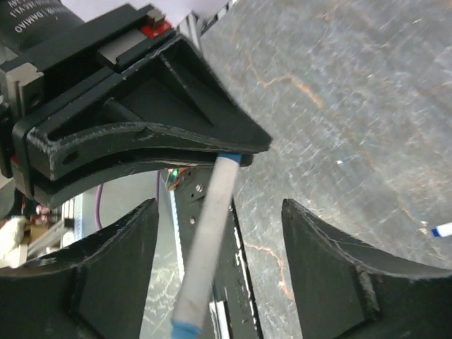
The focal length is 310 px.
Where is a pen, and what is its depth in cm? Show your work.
Position in the image: (207, 236)
Edge pixels: (191, 243), (220, 249)
Apparent size = √((220 - 191)² + (249 - 243)²) = 30 px
True size ≈ 1.4 cm
Depth = focal length × true size / apparent size = 310 × 1.4 / 30 = 14.5 cm
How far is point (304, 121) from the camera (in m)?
0.401
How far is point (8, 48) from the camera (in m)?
0.129
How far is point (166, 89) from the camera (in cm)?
16.0
